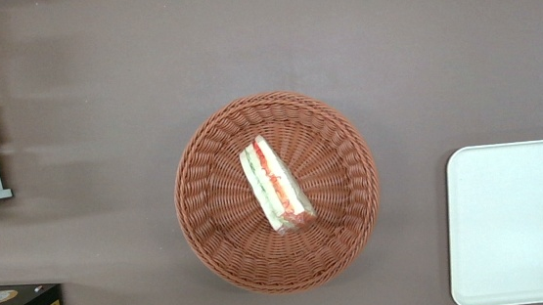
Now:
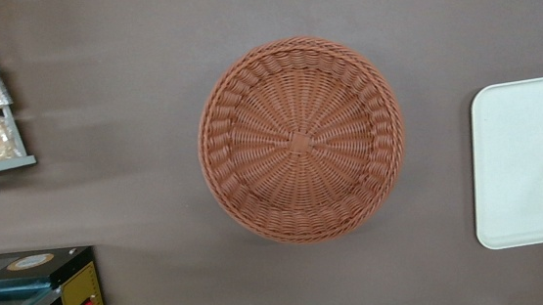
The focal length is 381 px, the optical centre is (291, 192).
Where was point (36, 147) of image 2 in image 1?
[14, 181]
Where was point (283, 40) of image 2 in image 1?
[264, 94]
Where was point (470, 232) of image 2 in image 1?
[444, 290]
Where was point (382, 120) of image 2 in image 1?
[358, 175]
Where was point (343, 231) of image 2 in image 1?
[316, 283]
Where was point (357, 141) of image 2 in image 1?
[334, 193]
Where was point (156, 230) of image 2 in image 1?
[127, 271]
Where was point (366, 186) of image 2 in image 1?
[341, 239]
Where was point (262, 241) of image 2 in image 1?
[234, 289]
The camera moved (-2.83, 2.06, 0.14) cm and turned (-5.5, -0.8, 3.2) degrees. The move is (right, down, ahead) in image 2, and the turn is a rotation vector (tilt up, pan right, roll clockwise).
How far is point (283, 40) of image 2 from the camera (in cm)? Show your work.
Match in image 1: (264, 94)
Lens distortion: small
Without the rotation = (264, 94) rotated by (5.5, 0.8, -3.2) degrees = (262, 56)
Parallax in x = 262 - 283 = -21 px
Pixels from centre = 262 - 291 = -29 px
Depth = (focal length × move right - pixels from centre × move ahead) / parallax = (381 × (-2.83) - (-29) × 0.14) / (-21) = (-1078.23 - (-4.06)) / (-21) = -1074.17 / (-21) = 51.2 cm
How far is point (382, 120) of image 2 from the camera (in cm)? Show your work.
Match in image 1: (358, 175)
Lens distortion: small
Without the rotation = (358, 175) rotated by (5.5, 0.8, -3.2) degrees = (362, 134)
Parallax in x = 362 - 382 = -20 px
Pixels from centre = 362 - 291 = 71 px
Depth = (focal length × move right - pixels from centre × move ahead) / parallax = (381 × (-2.83) - 71 × 0.14) / (-20) = (-1078.23 - 9.94) / (-20) = -1088.17 / (-20) = 54.4 cm
